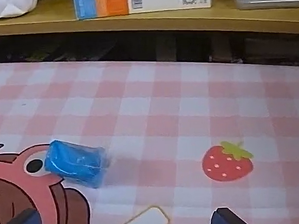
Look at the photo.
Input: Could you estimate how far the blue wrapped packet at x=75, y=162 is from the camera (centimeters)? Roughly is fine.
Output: ~26 cm
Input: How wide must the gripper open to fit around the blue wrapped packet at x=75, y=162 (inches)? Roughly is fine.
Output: ~1 in
